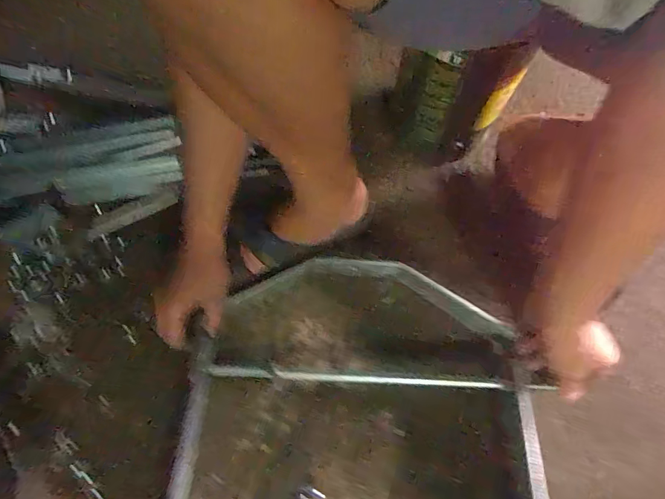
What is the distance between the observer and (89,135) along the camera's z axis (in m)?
0.53

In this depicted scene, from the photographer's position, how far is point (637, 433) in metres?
0.54

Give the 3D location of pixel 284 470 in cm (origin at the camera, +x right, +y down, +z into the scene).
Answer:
(-5.6, 25.4, 48.3)

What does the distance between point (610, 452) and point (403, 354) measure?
265 millimetres

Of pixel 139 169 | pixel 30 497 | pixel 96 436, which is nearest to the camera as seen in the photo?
pixel 30 497

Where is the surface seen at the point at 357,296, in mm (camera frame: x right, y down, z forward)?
(32, 63, 569)

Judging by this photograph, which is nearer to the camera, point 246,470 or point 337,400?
point 246,470

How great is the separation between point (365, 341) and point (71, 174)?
0.43 meters

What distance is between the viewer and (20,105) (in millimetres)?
441

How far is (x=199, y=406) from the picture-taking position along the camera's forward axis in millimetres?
480

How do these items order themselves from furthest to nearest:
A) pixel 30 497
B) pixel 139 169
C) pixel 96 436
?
pixel 139 169, pixel 96 436, pixel 30 497

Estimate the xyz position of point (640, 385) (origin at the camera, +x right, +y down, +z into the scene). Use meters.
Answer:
(0.385, 0.171, 0.562)

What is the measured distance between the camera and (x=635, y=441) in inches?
21.29

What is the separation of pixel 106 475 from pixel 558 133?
673 mm

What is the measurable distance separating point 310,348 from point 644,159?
38.4 cm

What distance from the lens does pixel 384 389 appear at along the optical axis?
1.763ft

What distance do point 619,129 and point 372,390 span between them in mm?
375

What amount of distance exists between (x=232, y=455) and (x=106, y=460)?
146 millimetres

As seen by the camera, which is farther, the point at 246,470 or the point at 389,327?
the point at 389,327

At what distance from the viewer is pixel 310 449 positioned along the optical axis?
500 millimetres

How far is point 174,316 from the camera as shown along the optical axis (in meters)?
0.47

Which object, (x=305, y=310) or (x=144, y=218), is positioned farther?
(x=144, y=218)

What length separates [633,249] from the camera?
0.36m
